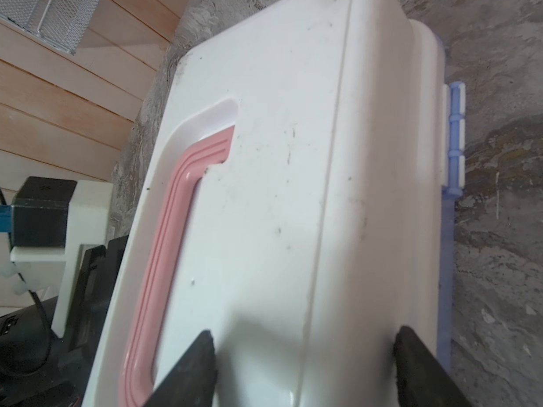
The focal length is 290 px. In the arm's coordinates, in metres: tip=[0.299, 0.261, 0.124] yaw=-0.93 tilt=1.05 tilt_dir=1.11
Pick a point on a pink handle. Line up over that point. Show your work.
Pink handle: at (207, 153)
Where the gripper would land: (296, 346)
Offset right in the image ~ -0.046 m
Offset up in the image ~ 0.077 m
Image right, in the arm's axes = (cos(yaw), sin(yaw)) = (cos(-0.93), sin(-0.93)) = (0.598, -0.802)
Image up, in the arm's axes = (-sin(yaw), cos(yaw)) = (0.802, 0.598)
Move = offset right * image right + offset up * image up = -0.046 * (0.598, -0.802) + 0.077 * (0.802, 0.598) = (0.034, 0.083) m
New position = tip + move = (0.299, 0.261) + (0.034, 0.083) = (0.333, 0.344) m
Length of the move = sqrt(0.034**2 + 0.083**2) = 0.090 m
Already lined up (within 0.02 m)? 0.090 >= 0.02, so no
